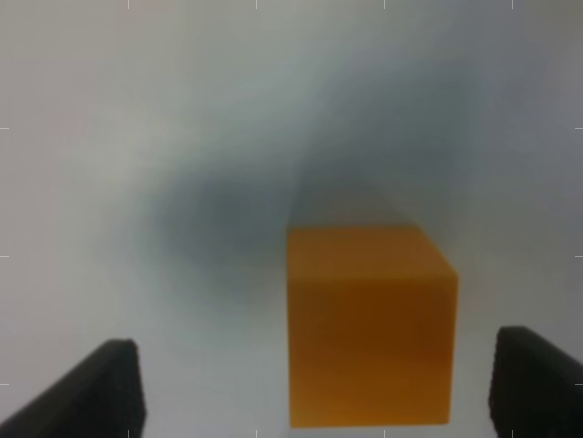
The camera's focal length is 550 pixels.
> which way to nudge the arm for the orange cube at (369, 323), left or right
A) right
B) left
A
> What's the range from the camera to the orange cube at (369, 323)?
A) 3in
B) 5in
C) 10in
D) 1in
B
